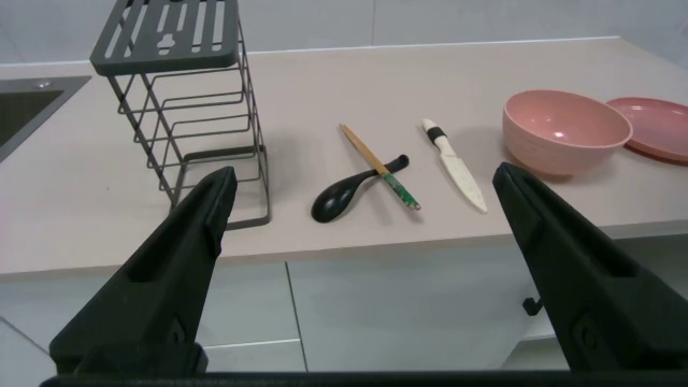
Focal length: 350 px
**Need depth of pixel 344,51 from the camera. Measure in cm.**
roughly 81.4 centimetres

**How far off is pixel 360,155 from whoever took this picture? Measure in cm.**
roughly 50.7 centimetres

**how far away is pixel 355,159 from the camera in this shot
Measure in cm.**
roughly 49.9 centimetres

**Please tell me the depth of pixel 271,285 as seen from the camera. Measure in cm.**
roughly 43.1 centimetres

